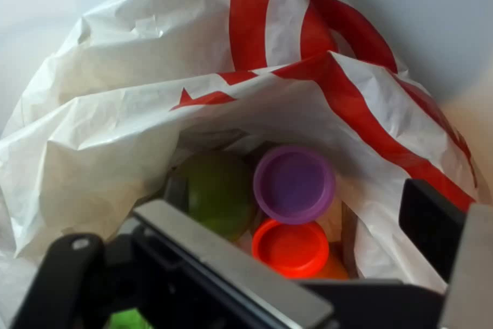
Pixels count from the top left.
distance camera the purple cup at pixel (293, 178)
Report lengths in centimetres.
24.5
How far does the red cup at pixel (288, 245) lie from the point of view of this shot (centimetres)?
26.9
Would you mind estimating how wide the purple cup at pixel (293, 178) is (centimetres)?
4.9
